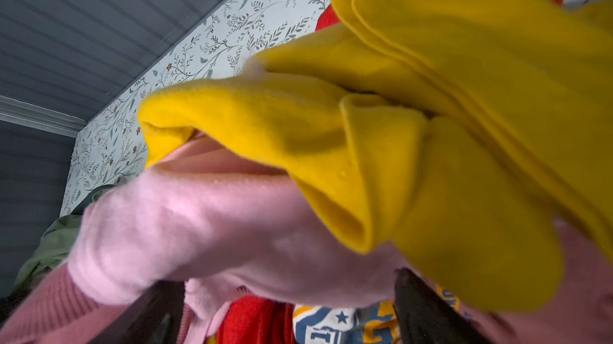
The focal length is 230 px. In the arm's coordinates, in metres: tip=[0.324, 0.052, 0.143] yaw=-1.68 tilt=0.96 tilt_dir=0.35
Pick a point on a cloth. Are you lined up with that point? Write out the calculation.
Cloth: at (345, 333)
Spot straight below the gripper: (372, 258)
Gap right in the image: about -0.010 m
Gap up in the image: about -0.039 m
Image right, in the arm's axes = (cos(yaw), sin(yaw)) = (cos(-1.68), sin(-1.68)) = (-0.109, -0.994)
Image up, in the arm's axes = (-sin(yaw), cos(yaw)) = (0.994, -0.109)
Move = gap right * image right + gap up * image up = -0.010 * (-0.109, -0.994) + (-0.039) * (0.994, -0.109) = (-0.038, 0.014) m
New position = tip + move = (0.324, 0.052) + (-0.038, 0.014) = (0.286, 0.066) m
Distance to move = sqrt((-0.038)^2 + 0.014^2) = 0.040 m
Lined up (within 0.02 m)? 0.040 >= 0.02, so no
